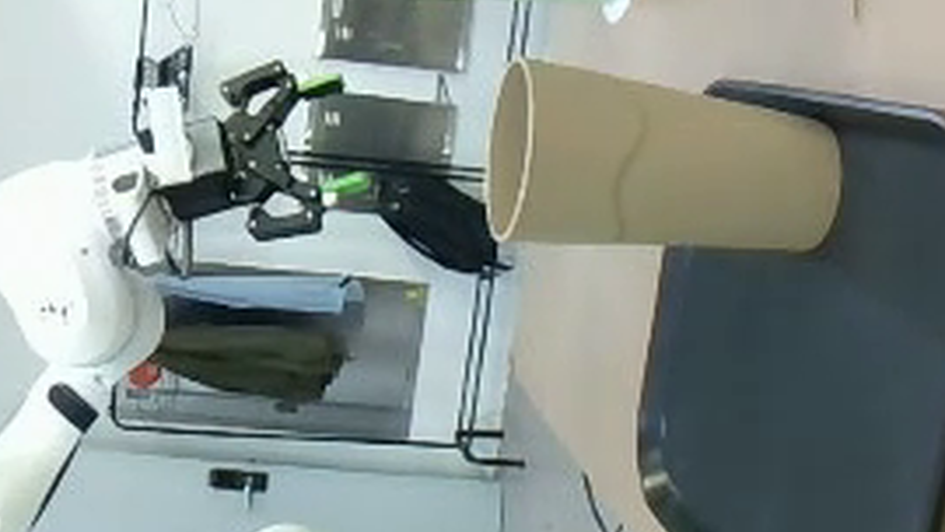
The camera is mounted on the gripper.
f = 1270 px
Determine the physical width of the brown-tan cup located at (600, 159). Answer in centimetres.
It measures about 7.1 centimetres.
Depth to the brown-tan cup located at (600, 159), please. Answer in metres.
Roughly 0.546 metres from the viewpoint.
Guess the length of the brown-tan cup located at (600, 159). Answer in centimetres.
16.8 centimetres.
